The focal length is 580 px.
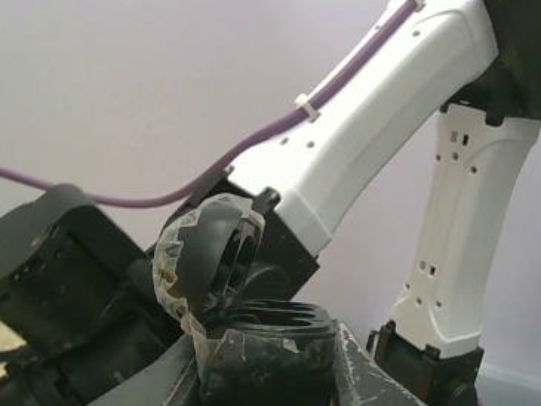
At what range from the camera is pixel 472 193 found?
0.414 meters

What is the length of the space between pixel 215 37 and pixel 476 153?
1.529 feet

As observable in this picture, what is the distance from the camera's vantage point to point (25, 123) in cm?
86.9

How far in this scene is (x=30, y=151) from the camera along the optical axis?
876mm

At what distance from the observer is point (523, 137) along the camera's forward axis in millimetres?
402

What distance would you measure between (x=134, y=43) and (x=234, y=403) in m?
0.775

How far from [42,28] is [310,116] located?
0.631 meters

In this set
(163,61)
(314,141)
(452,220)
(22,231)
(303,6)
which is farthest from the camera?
(163,61)

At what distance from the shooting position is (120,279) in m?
0.274

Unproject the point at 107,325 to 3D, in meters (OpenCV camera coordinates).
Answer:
(-0.077, 0.058, 0.275)

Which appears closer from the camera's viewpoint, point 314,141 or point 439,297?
point 314,141

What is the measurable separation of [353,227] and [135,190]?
316 mm

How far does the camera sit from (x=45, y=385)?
283 mm

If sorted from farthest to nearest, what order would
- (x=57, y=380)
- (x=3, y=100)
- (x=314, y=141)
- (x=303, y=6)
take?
1. (x=3, y=100)
2. (x=303, y=6)
3. (x=314, y=141)
4. (x=57, y=380)

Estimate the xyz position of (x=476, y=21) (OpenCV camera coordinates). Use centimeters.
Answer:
(12.2, -10.7, 34.1)

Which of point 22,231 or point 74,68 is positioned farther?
point 74,68

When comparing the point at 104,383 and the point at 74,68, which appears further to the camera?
the point at 74,68

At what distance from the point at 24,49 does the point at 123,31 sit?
15.6cm

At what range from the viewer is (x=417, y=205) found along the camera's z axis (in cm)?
75.7

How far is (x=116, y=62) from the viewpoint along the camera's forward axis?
81.7 centimetres

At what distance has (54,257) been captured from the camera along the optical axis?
256mm

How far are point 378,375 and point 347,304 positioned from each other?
0.720 metres

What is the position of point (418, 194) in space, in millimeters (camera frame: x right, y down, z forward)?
(196, -10, 754)
